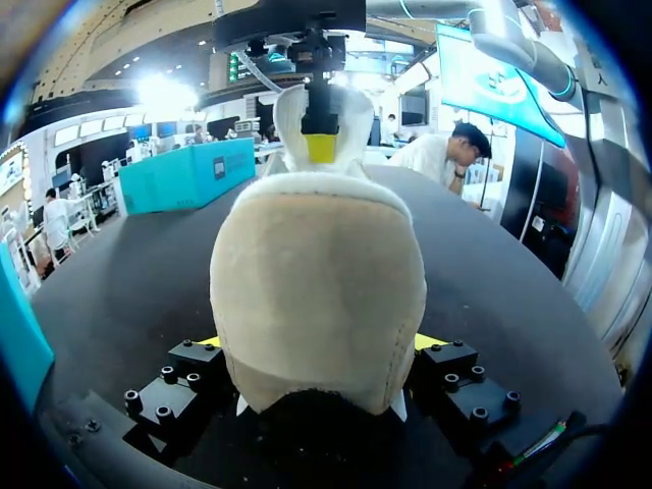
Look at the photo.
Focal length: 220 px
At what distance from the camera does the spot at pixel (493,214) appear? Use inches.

56.7 in

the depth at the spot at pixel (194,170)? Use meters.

0.367 m

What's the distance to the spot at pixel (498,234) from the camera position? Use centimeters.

30.6 cm

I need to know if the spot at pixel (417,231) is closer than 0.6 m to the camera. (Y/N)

Y

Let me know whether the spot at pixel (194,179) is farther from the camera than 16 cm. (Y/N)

Y

